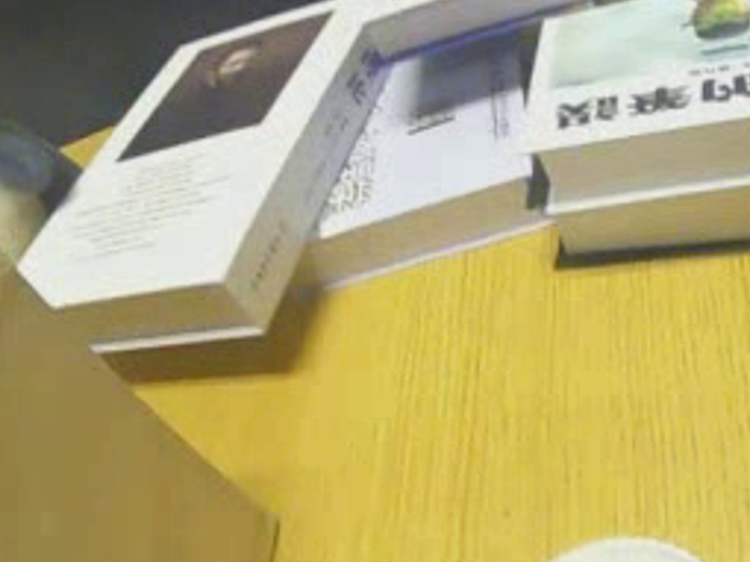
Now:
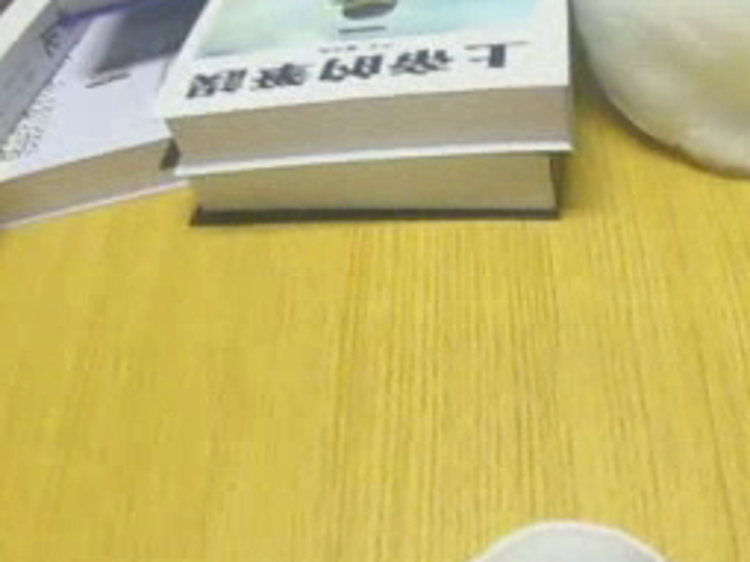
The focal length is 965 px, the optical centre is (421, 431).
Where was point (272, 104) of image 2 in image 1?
[652, 130]
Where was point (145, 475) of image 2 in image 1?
[564, 533]
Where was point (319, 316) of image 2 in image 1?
[729, 352]
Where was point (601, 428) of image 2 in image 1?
out of view
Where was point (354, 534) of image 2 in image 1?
out of view
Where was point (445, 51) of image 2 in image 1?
out of view
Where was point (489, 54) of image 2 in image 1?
out of view
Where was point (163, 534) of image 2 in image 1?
out of view
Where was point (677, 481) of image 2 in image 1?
out of view
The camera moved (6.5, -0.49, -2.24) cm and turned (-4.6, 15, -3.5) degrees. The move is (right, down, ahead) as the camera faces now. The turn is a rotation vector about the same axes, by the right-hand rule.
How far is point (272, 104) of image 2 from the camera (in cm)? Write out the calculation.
Same point in image 1: (652, 130)
Lens distortion: too large to triangulate
Depth by eye ~ 34.9 cm
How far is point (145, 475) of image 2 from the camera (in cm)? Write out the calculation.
Same point in image 1: (564, 533)
Lens distortion: too large to triangulate
Depth by eye ~ 35.5 cm
